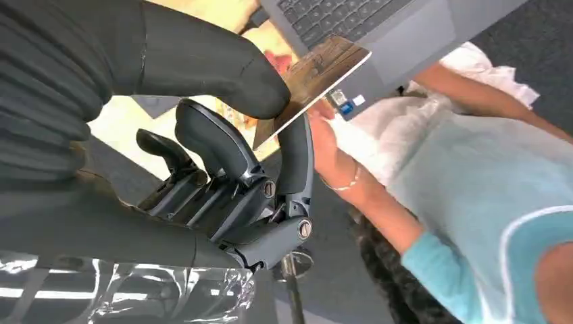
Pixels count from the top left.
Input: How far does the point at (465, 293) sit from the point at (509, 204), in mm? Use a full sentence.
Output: The distance from the point at (509, 204) to the point at (465, 293) is 157 mm.
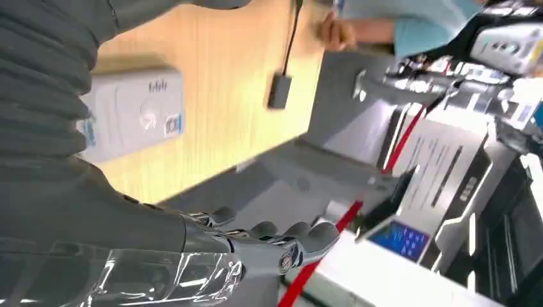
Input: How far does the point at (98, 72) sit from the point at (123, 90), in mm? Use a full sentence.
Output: The distance from the point at (123, 90) to the point at (98, 72) is 32 mm.
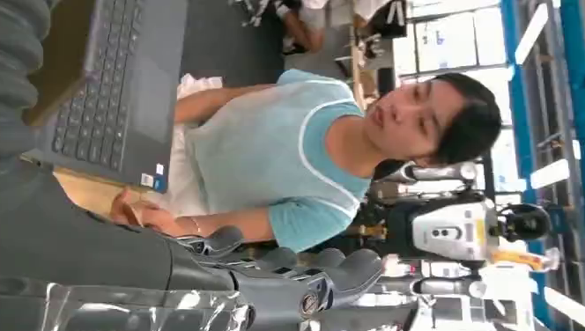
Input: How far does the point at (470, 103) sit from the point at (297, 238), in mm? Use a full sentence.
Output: The distance from the point at (297, 238) to the point at (470, 103) is 402 mm.
